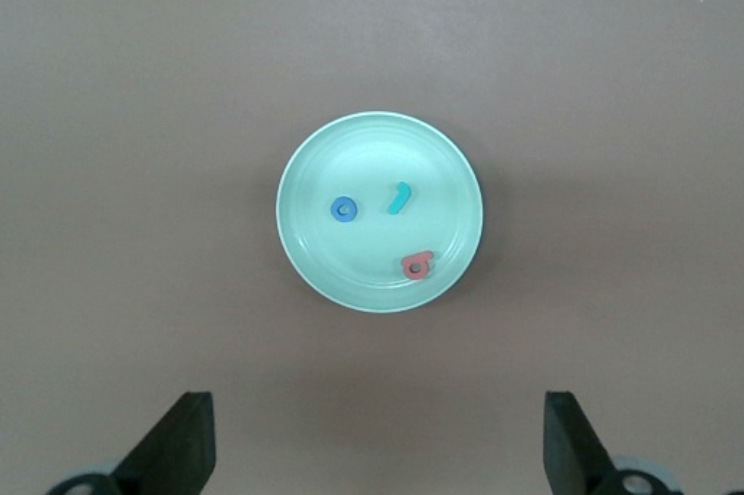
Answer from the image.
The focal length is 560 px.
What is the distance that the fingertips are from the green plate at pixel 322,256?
I estimate 40.6 centimeters.
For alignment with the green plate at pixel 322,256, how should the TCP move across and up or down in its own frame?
It's 8.4 centimeters left and 3.7 centimeters down.
